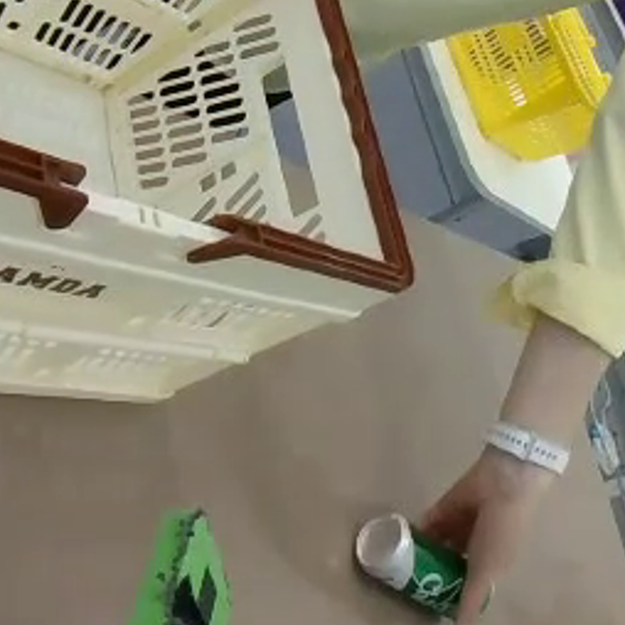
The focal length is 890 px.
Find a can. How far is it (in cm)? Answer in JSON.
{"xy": [414, 564], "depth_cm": 66.6}
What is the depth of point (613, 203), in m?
0.695
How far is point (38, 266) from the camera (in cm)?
33.3
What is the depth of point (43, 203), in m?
0.286
